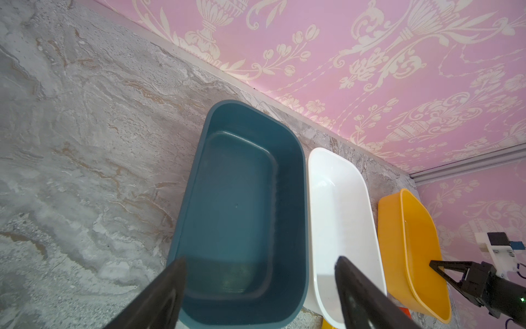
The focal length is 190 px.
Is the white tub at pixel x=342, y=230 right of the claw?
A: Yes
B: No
A
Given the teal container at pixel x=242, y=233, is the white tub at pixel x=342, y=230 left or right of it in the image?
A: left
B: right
B
